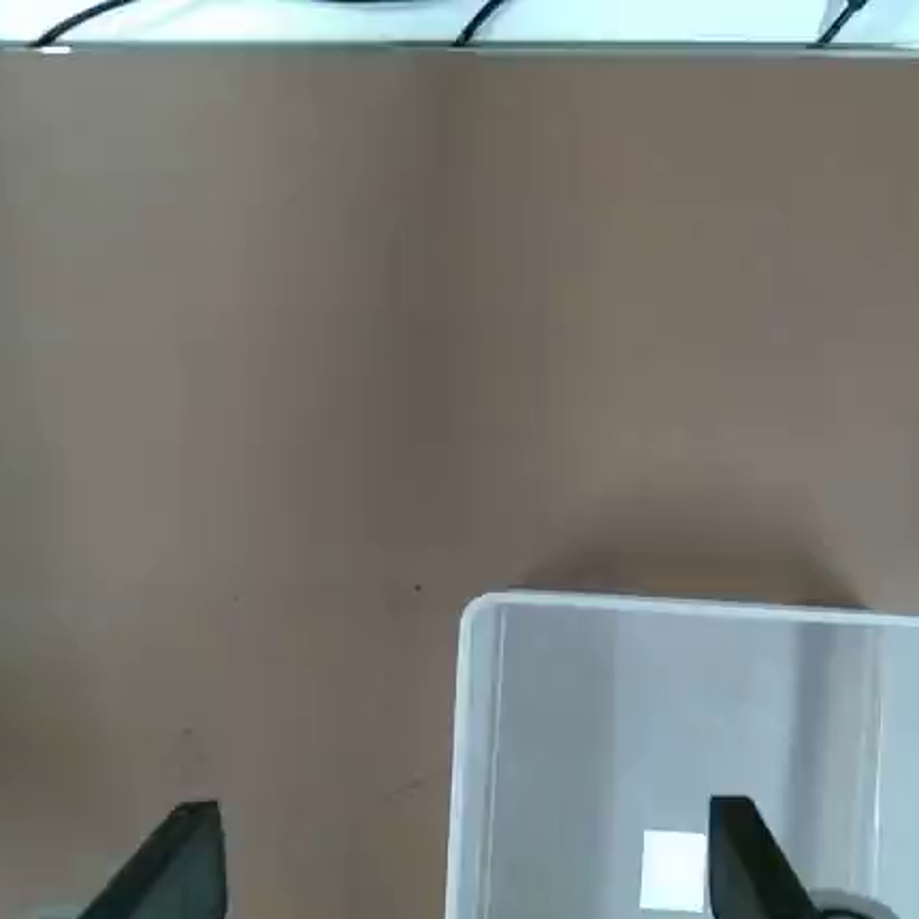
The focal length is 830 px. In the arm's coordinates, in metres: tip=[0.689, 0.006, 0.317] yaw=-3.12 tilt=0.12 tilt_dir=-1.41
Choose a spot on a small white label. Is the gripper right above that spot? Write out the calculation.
Small white label: at (674, 853)
Where the gripper would land: (515, 613)
Error right in the picture ≈ 0.089 m
Error up in the picture ≈ -0.136 m
Picture right, in the arm's axes = (cos(yaw), sin(yaw)) = (cos(-3.12), sin(-3.12)) = (-1.000, -0.022)
Picture up, in the arm's axes = (-sin(yaw), cos(yaw)) = (0.022, -1.000)
Move = error right * picture right + error up * picture up = 0.089 * (-1.000, -0.022) + (-0.136) * (0.022, -1.000) = (-0.092, 0.134) m
Goal = tip + move = (0.689, 0.006) + (-0.092, 0.134) = (0.597, 0.140) m
Length of the move = sqrt((-0.092)^2 + 0.134^2) = 0.163 m
Lined up (within 0.02 m)? 0.163 >= 0.02, so no
